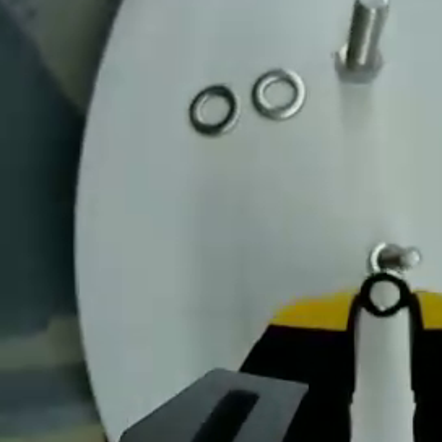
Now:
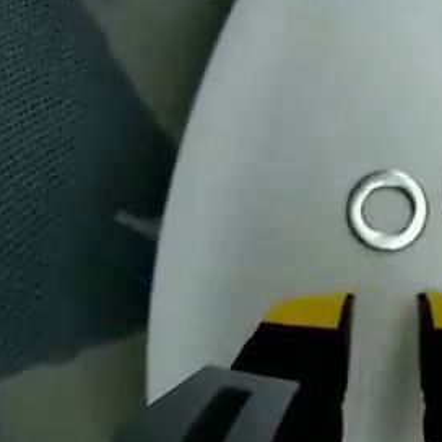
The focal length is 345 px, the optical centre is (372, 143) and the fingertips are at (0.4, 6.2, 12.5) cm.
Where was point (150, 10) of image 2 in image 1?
[65, 15]
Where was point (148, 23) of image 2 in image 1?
[64, 26]
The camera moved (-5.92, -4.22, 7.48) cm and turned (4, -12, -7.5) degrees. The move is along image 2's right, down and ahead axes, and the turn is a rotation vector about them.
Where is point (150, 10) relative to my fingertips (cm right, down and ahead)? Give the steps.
Match in image 1: (65, 15)
Lens distortion: too large to triangulate
Estimated depth ≈ 17.8 cm
Right of the camera ≈ -14.5 cm
Down from the camera ≈ -8.6 cm
Offset = (right, down, depth) - fingertips = (-14.5, -8.6, 17.8) - (0.4, 6.2, 12.5) = (-14.9, -14.8, 5.3) cm
Between the fingers? no
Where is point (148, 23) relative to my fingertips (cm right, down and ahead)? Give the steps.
Match in image 1: (64, 26)
Lens distortion: too large to triangulate
Estimated depth ≈ 17.7 cm
Right of the camera ≈ -14.3 cm
Down from the camera ≈ -7.6 cm
Offset = (right, down, depth) - fingertips = (-14.3, -7.6, 17.7) - (0.4, 6.2, 12.5) = (-14.7, -13.8, 5.2) cm
Between the fingers? no
